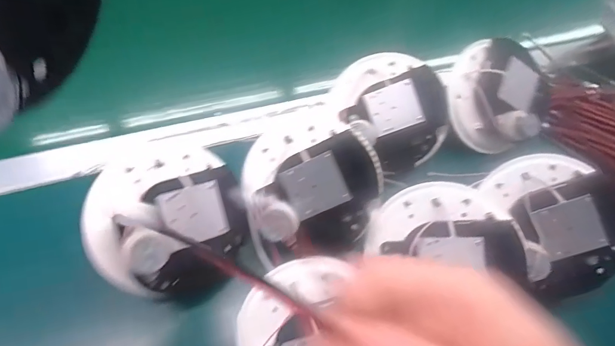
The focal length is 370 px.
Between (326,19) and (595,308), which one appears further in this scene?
(326,19)

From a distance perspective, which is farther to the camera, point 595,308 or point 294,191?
point 595,308

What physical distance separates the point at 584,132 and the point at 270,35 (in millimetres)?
979

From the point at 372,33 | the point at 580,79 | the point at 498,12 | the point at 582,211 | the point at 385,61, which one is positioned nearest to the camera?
the point at 582,211

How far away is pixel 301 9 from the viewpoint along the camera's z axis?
1.150 meters

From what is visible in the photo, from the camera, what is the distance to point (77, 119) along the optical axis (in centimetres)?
103.1

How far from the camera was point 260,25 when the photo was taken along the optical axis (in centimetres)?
118.5

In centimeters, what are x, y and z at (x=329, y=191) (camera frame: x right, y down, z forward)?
(1.9, 1.5, 30.8)

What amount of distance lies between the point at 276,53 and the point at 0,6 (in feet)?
3.865

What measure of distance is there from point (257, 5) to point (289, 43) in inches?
5.95

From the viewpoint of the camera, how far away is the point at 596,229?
0.301 meters

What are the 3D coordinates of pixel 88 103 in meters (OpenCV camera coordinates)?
(-0.635, -0.201, 1.064)

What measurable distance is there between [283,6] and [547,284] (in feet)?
3.524

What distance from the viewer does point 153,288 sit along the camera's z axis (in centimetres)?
28.2

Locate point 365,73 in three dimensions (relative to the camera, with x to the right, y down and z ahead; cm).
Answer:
(6.0, -10.4, 38.3)

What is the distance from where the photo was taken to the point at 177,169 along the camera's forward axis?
0.314 m

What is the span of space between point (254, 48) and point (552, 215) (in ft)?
3.607

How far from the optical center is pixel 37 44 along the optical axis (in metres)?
0.131

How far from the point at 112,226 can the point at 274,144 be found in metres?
0.148

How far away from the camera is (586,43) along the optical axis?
0.540 meters

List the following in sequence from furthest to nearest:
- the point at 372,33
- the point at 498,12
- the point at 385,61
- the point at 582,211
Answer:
the point at 372,33, the point at 498,12, the point at 385,61, the point at 582,211

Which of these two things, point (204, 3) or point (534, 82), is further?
point (204, 3)

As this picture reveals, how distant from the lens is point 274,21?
3.864ft
